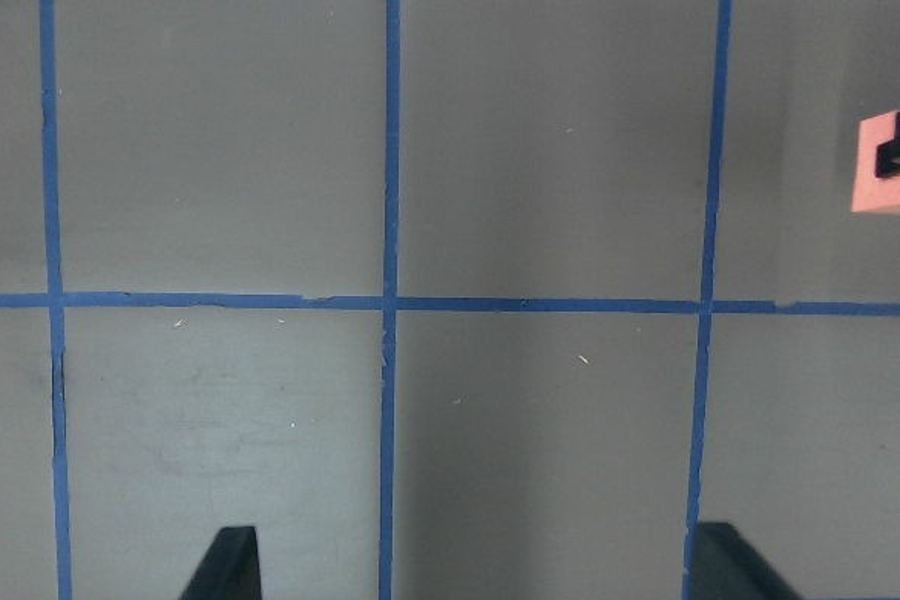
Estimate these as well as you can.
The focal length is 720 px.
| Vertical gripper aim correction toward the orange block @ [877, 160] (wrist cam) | up |
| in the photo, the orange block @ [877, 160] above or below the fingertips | above |
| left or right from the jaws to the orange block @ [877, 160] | right |
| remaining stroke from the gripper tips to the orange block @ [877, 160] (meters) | 0.292 |
